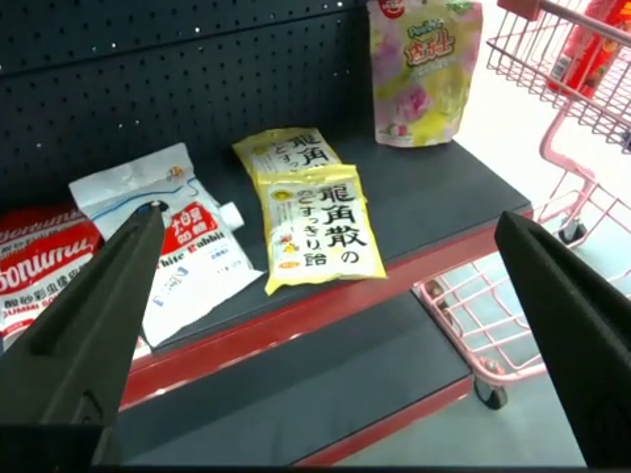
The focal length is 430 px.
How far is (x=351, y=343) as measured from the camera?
86.9 cm

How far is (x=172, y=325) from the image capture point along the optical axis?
42.9 cm

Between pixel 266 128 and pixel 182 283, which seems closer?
pixel 182 283

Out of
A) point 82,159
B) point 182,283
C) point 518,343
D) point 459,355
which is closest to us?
point 182,283

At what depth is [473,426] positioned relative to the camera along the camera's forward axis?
2.920 ft

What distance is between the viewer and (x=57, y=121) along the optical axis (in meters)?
0.51

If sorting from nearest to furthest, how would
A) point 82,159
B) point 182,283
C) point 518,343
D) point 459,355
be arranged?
point 182,283 < point 82,159 < point 459,355 < point 518,343

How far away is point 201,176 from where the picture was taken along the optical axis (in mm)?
602

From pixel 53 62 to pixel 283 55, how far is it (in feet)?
0.93

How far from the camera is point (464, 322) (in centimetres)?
104.4

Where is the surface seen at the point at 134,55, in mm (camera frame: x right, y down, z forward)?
(-215, -215, 503)

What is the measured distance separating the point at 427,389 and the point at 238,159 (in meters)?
0.56

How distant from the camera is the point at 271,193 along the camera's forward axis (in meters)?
0.55

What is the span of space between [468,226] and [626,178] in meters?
1.34

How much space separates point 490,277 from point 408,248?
76.1cm

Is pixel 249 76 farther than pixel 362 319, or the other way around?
pixel 362 319

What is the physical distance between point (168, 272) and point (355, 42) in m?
0.43

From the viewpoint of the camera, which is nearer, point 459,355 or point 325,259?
point 325,259

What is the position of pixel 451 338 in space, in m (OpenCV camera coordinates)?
(0.275, 0.208, 0.878)

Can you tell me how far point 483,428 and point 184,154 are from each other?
799 millimetres

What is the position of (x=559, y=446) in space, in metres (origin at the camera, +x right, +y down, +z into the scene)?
(0.497, 0.429, 0.882)

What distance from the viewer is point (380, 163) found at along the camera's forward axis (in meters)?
0.64

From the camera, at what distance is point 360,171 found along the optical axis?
62.3 cm
